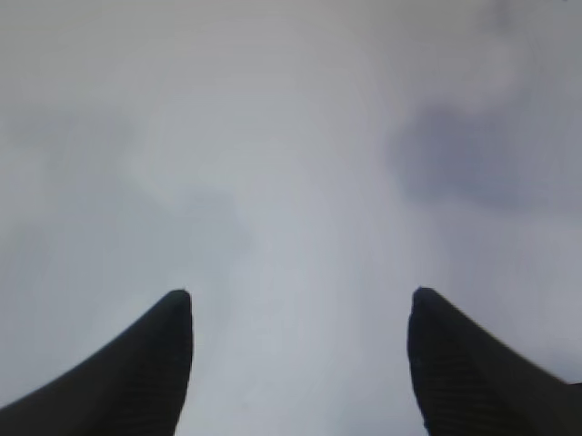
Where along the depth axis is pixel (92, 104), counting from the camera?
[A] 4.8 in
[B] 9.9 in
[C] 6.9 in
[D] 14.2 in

D

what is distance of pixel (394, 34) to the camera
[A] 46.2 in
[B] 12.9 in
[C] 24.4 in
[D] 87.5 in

B

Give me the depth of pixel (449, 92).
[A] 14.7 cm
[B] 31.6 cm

B

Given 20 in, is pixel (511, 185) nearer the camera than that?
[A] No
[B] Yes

B

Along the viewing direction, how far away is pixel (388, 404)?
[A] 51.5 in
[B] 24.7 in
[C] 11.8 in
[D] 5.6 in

C

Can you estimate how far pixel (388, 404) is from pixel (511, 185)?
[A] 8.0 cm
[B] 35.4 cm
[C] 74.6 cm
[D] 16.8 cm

D

